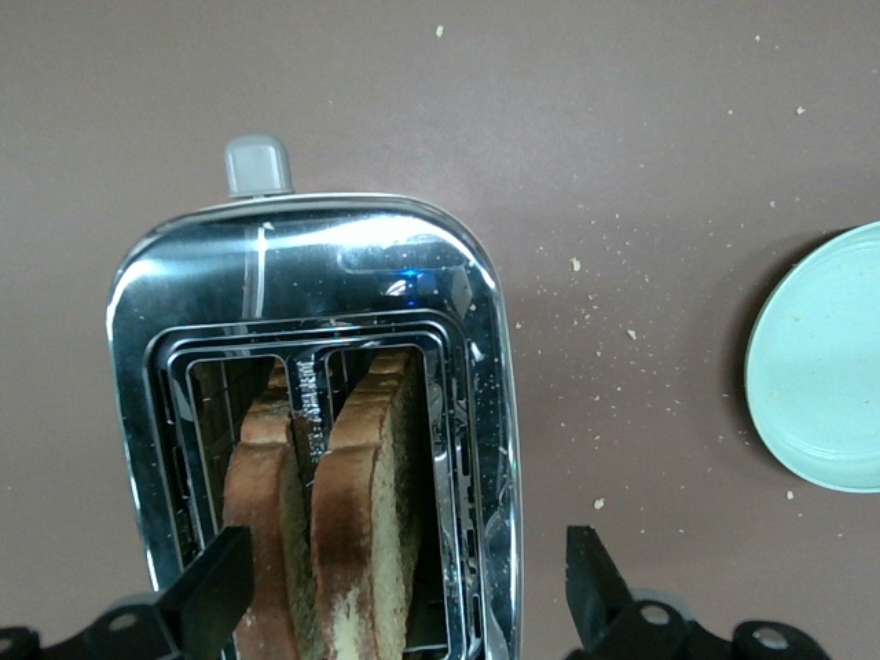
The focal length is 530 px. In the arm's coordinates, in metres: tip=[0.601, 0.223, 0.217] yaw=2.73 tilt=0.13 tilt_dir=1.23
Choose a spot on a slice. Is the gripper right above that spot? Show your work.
Slice: at (371, 477)
Where the gripper would land: (418, 449)
Offset right in the image ~ -0.013 m
Offset up in the image ~ 0.013 m, after correcting for the viewing angle (in raw pixels, the point is below the landing spot)
Image right, in the arm's axes = (cos(yaw), sin(yaw)) = (cos(2.73), sin(2.73)) = (-0.916, 0.400)
Image up, in the arm's axes = (-sin(yaw), cos(yaw)) = (-0.400, -0.916)
Move = offset right * image right + offset up * image up = -0.013 * (-0.916, 0.400) + 0.013 * (-0.400, -0.916) = (0.007, -0.017) m
New position = tip + move = (0.601, 0.223) + (0.007, -0.017) = (0.608, 0.206) m
Length of the move = sqrt(0.007**2 + (-0.017)**2) = 0.018 m
Lined up (within 0.02 m)? 0.018 < 0.02, so yes
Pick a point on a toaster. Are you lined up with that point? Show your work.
Toaster: at (304, 282)
Where the gripper would land: (418, 449)
Offset right in the image ~ -0.038 m
Offset up in the image ~ 0.074 m
Image right, in the arm's axes = (cos(yaw), sin(yaw)) = (cos(2.73), sin(2.73)) = (-0.916, 0.400)
Image up, in the arm's axes = (-sin(yaw), cos(yaw)) = (-0.400, -0.916)
Move = offset right * image right + offset up * image up = -0.038 * (-0.916, 0.400) + 0.074 * (-0.400, -0.916) = (0.005, -0.083) m
New position = tip + move = (0.601, 0.223) + (0.005, -0.083) = (0.606, 0.140) m
Length of the move = sqrt(0.005**2 + (-0.083)**2) = 0.083 m
Lined up (within 0.02 m)? 0.083 >= 0.02, so no
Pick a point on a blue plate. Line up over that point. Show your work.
Blue plate: at (814, 347)
Where the gripper would land: (418, 449)
Offset right in the image ~ 0.283 m
Offset up in the image ~ -0.001 m
Image right, in the arm's axes = (cos(yaw), sin(yaw)) = (cos(2.73), sin(2.73)) = (-0.916, 0.400)
Image up, in the arm's axes = (-sin(yaw), cos(yaw)) = (-0.400, -0.916)
Move = offset right * image right + offset up * image up = 0.283 * (-0.916, 0.400) + (-0.001) * (-0.400, -0.916) = (-0.259, 0.114) m
New position = tip + move = (0.601, 0.223) + (-0.259, 0.114) = (0.342, 0.337) m
Length of the move = sqrt((-0.259)**2 + 0.114**2) = 0.283 m
Already lined up (within 0.02 m)? 0.283 >= 0.02, so no
